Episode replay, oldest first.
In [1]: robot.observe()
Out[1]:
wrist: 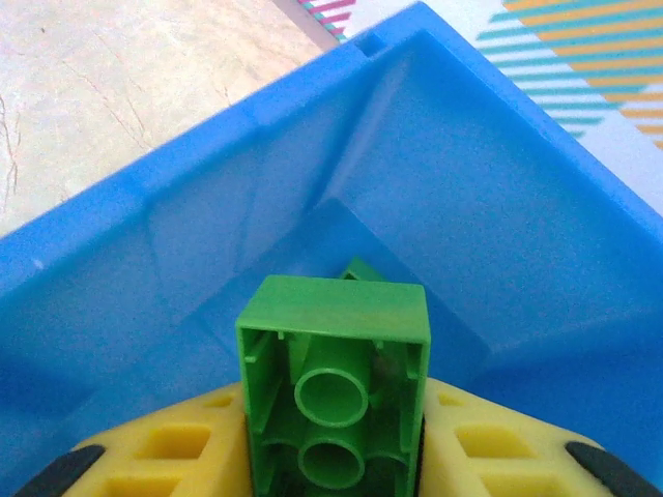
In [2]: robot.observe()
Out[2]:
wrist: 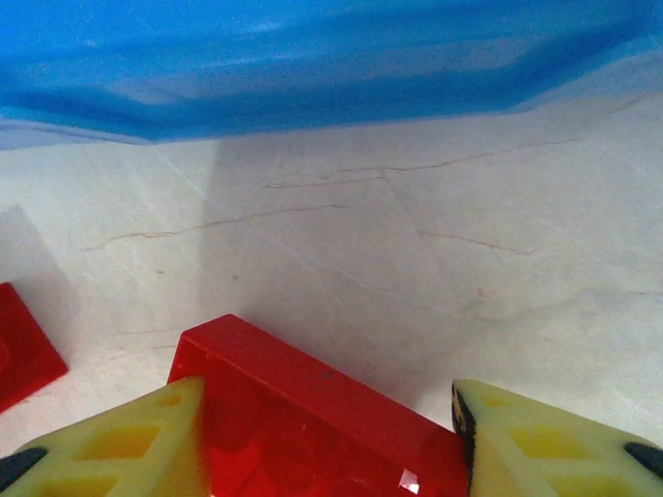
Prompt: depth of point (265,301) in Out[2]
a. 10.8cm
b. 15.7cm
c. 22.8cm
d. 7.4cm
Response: a. 10.8cm

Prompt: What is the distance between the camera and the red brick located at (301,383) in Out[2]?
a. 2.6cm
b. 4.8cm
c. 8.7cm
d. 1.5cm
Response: c. 8.7cm

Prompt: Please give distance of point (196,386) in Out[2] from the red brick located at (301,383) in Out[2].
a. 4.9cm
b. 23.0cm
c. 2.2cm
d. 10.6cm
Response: c. 2.2cm

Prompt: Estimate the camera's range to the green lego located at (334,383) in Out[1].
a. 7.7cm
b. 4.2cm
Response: a. 7.7cm

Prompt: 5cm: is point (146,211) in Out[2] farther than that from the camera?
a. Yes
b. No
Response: a. Yes

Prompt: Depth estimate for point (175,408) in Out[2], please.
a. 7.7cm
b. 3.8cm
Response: a. 7.7cm

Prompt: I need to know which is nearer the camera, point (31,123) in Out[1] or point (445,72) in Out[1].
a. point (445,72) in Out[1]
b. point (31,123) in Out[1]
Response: a. point (445,72) in Out[1]

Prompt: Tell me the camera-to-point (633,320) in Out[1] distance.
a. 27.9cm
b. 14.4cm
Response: b. 14.4cm

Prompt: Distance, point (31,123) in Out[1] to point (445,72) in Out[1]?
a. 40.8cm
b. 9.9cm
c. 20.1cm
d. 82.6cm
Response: c. 20.1cm

